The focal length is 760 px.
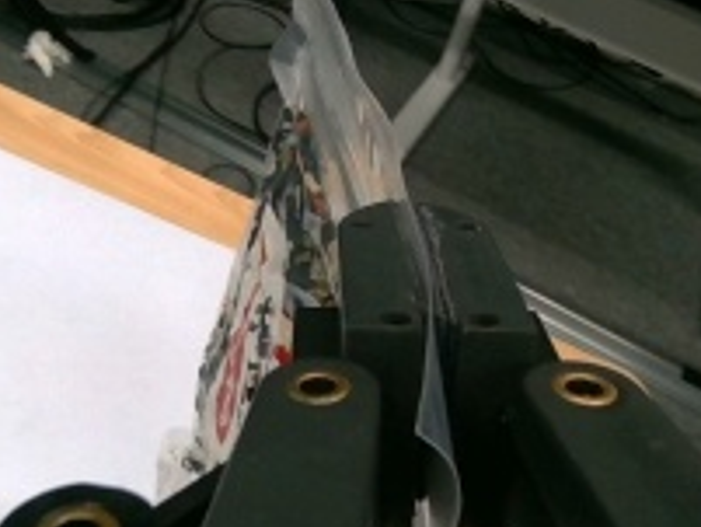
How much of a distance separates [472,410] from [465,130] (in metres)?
1.588

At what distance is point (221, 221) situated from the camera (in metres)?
0.553

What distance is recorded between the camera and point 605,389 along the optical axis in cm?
7.3

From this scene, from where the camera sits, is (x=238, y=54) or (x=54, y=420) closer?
(x=54, y=420)

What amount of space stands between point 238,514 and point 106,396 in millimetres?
403

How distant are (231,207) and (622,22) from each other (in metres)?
1.199

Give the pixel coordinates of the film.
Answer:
(301, 151)

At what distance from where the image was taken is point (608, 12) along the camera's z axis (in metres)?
1.488

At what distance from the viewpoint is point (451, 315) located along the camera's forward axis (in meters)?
0.084

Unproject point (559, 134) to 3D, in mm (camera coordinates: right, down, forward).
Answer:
(463, -287, 1679)

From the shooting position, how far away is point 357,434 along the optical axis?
0.066m

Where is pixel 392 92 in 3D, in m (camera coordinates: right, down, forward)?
(0.091, -0.377, 1.661)

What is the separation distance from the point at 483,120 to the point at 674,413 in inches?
28.74

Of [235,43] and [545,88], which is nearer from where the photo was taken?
[235,43]

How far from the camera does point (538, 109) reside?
1.724 meters

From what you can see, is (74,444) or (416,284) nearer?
(416,284)

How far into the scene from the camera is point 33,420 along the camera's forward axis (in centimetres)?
41.5

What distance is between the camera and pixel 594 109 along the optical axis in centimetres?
176.8
